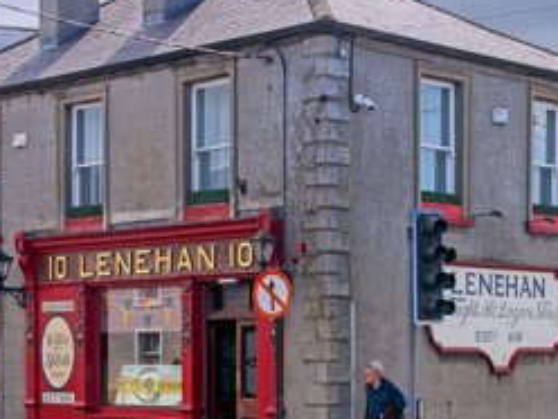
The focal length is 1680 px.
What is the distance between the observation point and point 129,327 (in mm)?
25227

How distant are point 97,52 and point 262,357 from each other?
6307mm

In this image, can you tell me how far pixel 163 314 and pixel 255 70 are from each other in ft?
13.1

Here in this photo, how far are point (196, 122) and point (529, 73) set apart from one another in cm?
513

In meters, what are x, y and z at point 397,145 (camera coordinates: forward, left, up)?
(23.12, -1.63, 0.88)

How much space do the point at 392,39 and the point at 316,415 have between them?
204 inches

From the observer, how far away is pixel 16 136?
89.1ft

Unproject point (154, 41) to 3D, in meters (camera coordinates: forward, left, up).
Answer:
(24.34, 1.80, 2.41)

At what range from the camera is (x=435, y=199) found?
23802 mm

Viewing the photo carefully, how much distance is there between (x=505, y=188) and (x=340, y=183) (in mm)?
3827

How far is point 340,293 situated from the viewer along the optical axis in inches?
870

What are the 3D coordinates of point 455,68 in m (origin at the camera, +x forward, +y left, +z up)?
(24.12, -2.53, 2.02)

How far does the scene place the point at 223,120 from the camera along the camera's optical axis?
2376cm

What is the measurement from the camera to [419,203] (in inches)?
922

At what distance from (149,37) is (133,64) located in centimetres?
103

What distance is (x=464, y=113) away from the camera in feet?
79.6

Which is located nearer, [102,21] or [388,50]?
[388,50]

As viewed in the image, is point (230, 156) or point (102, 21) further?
point (102, 21)

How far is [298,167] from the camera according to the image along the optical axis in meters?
22.4

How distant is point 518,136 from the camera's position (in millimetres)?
25364
